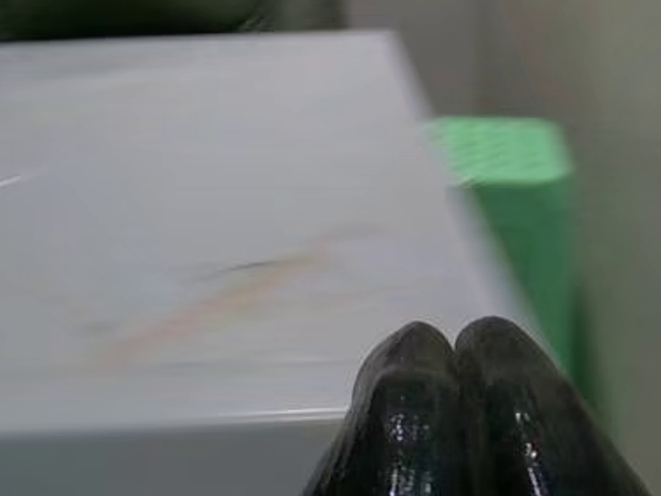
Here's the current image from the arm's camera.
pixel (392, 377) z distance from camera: 0.074 m
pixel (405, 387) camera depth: 0.072 m
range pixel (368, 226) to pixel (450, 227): 0.045 m
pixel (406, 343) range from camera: 0.086 m
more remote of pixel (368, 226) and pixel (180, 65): pixel (180, 65)
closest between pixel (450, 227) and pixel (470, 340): pixel (470, 340)
